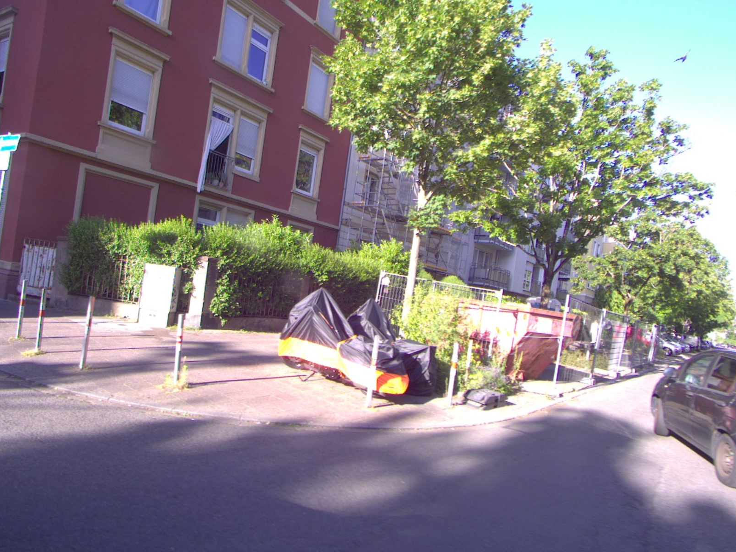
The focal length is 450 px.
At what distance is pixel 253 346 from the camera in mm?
9436

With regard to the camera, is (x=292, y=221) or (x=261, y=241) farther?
(x=292, y=221)

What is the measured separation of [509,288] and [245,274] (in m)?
26.0

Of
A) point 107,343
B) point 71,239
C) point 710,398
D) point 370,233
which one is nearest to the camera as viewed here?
point 710,398

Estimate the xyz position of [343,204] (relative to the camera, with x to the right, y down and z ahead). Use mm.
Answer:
(-1112, -3038, 20224)

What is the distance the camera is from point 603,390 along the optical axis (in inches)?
481

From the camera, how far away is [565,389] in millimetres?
11046

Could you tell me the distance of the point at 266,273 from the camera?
1149 centimetres

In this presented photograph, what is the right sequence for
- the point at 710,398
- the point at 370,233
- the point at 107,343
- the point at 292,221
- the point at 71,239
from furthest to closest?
the point at 370,233, the point at 292,221, the point at 71,239, the point at 107,343, the point at 710,398

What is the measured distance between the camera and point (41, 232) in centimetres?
1131

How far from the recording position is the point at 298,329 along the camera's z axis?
737 cm

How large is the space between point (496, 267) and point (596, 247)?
941 inches

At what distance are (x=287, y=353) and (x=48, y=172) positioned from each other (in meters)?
8.63

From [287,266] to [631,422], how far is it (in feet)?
27.5

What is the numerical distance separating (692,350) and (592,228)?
4891 centimetres

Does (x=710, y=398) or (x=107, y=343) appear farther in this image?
(x=107, y=343)

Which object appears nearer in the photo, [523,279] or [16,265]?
[16,265]

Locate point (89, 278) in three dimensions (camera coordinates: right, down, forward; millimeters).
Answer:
(-7035, 50, 11140)

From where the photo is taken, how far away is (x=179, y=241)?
1014 cm

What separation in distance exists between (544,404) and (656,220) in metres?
27.8

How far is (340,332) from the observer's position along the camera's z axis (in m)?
7.29

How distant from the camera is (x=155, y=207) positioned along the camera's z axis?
13587mm

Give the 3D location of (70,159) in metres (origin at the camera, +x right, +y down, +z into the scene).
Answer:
(-7.88, -2.96, 11.72)
